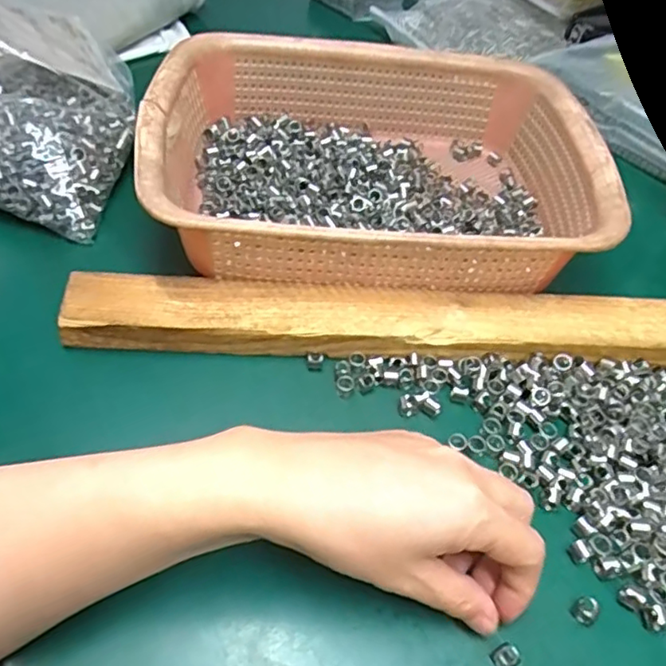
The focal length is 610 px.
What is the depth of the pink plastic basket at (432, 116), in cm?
41.3
